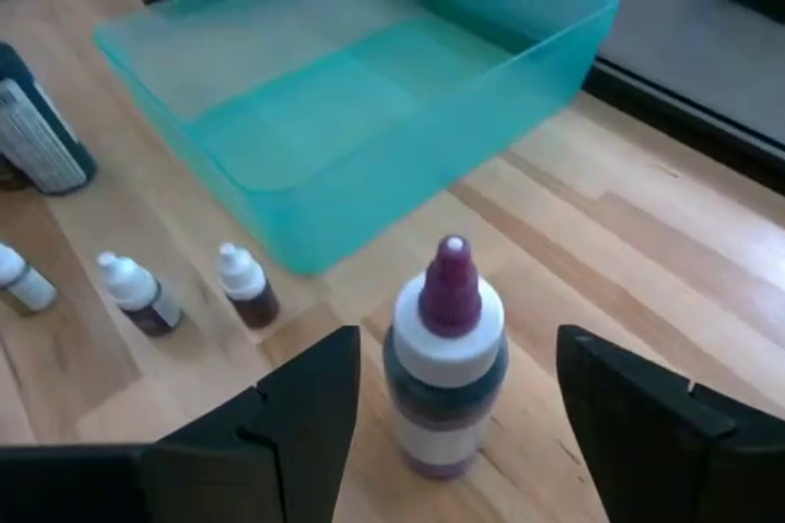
Which way to the translucent green tray at (368,116) from the tool tip, left or right? Format: JSON
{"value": "left"}
the purple-tipped bottle at (448,363) relative to the jaws, all three axes please
(in centimeters) Format: JSON Count right and up and forward as positive.
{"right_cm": -0.4, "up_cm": -0.4, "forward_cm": -0.3}
Should the arm shift up or down, in the image from its camera, to be aimed at the translucent green tray at (368,116)? Format: JSON
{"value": "up"}
